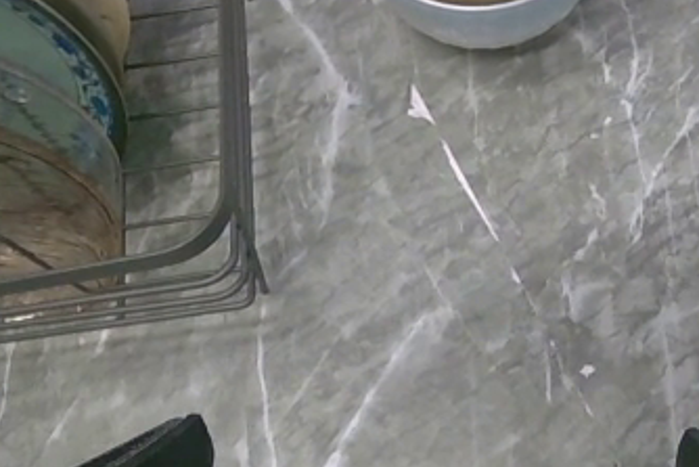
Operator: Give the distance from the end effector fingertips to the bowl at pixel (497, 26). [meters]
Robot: 0.28 meters
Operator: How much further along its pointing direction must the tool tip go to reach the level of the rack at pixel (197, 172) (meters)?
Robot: 0.25 meters
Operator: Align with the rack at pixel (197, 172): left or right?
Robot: Left
